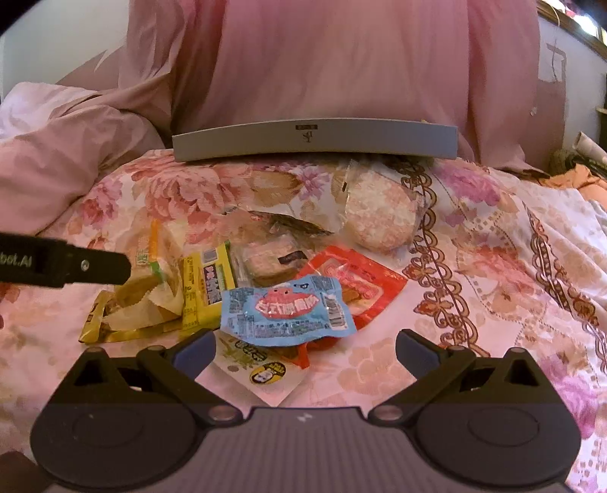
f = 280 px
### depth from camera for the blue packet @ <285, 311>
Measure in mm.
roughly 189mm

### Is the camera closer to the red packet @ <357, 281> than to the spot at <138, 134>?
yes

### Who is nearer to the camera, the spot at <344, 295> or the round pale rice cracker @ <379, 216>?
the spot at <344, 295>

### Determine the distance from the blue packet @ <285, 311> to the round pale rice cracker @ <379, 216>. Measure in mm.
roughly 136mm

